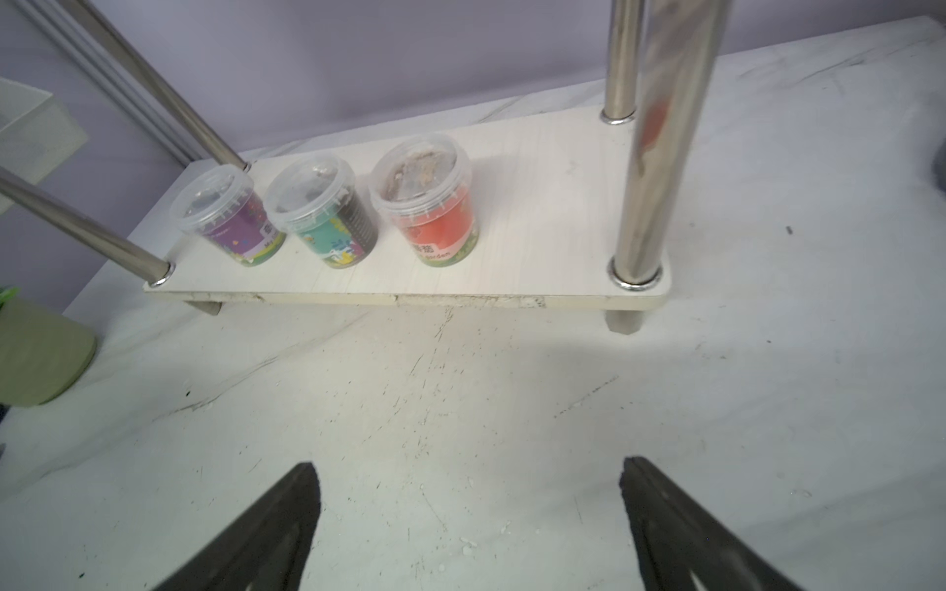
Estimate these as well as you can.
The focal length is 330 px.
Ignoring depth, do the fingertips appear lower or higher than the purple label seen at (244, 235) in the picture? lower
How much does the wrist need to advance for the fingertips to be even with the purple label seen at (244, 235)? 22.2 centimetres
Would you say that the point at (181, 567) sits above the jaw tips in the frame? no
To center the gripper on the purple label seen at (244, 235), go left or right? left
